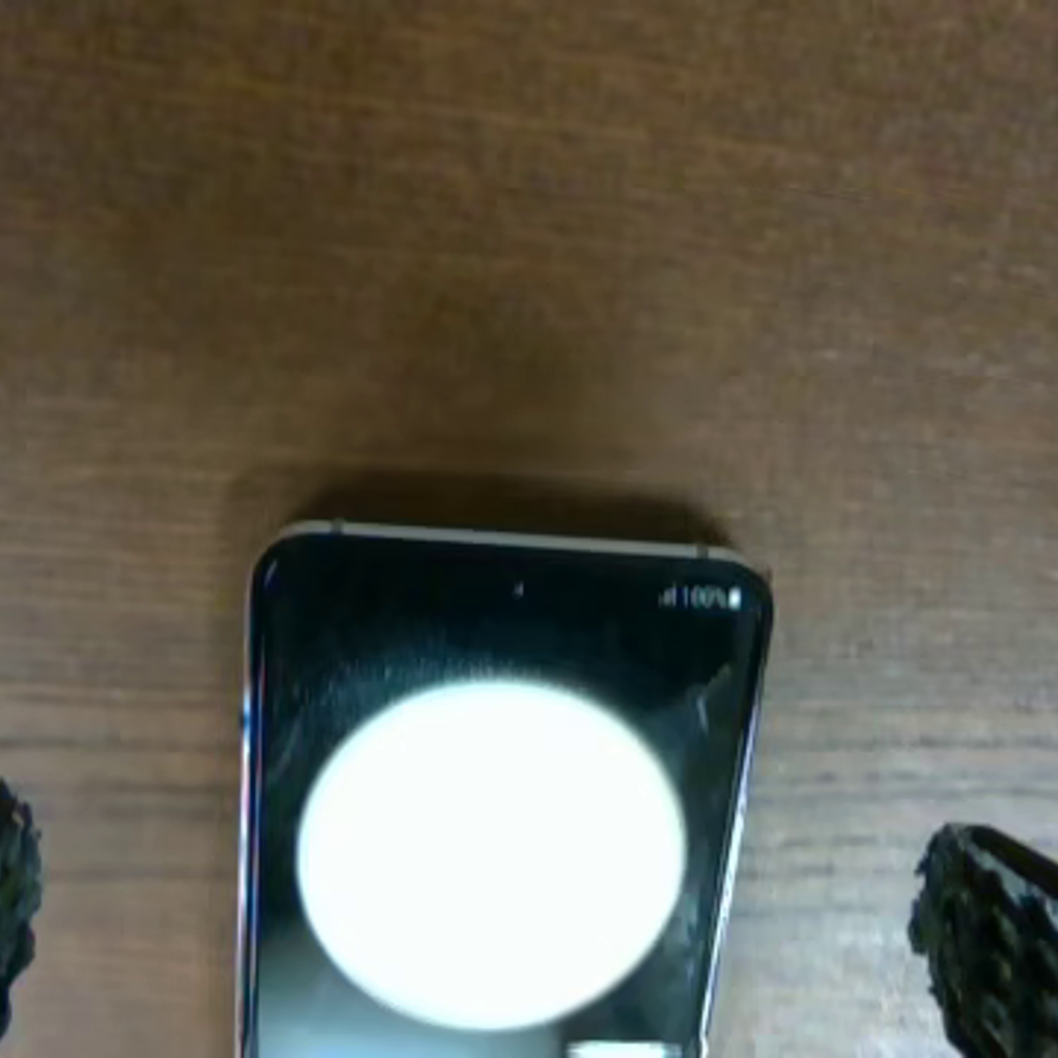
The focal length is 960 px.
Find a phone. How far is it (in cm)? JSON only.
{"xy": [501, 703], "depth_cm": 13.3}
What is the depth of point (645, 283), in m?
0.13
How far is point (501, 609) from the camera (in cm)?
13.0
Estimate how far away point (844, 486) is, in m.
0.14
